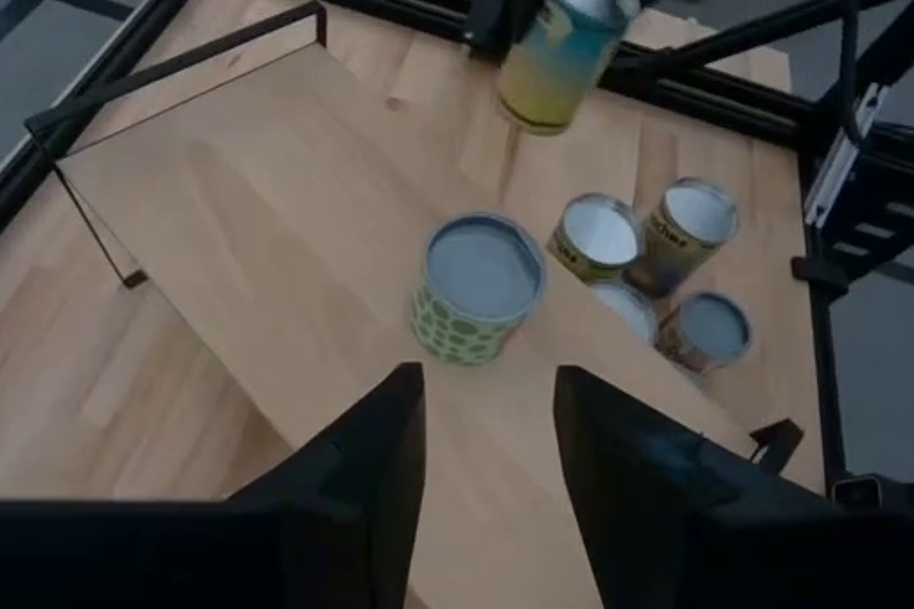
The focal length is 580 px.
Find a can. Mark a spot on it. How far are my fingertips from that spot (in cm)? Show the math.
Where the fingertips would meet: pixel (501, 398), depth ≈ 11.0 cm
Can: pixel (485, 270), depth ≈ 29.7 cm
Ahead = object depth - fingertip depth = 29.7 - 11.0 = 18.7 cm
Right of the fingertips ≈ 0.9 cm
Down from the fingertips ≈ -3.2 cm
Straight-line distance = √(ahead² + right² + down²) = √(18.7² + 0.9² + (-3.2)²) = 19.0 cm
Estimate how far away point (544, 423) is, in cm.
31.9
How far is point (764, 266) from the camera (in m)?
0.60
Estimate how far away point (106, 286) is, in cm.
46.2
